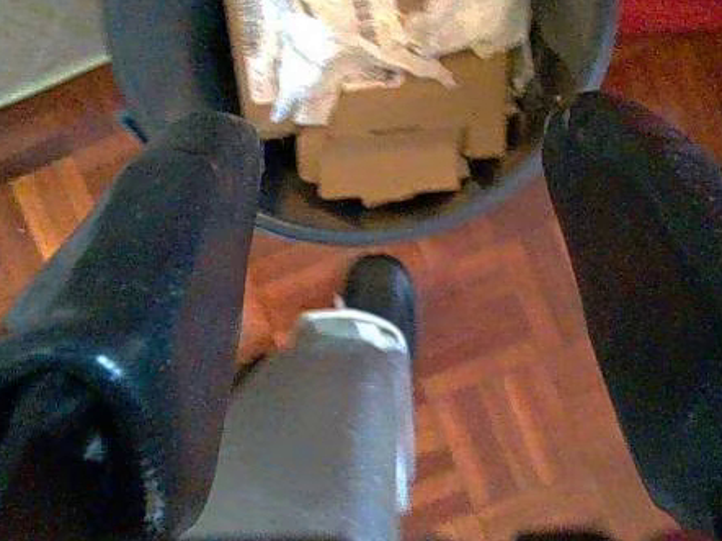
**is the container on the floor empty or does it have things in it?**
it has things in it

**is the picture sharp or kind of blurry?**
it's fairly blurry and grainy, with soft edges all over.

**is the spot at pixel (554, 165) further away than 4.8 centimeters from cam**
Yes

**which of the spot at pixel (234, 275) and the black bin located at (139, 18) does the camera see from farther away**
black bin located at (139, 18)

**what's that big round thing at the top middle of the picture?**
it looks like a dark round bin with stuff inside it.

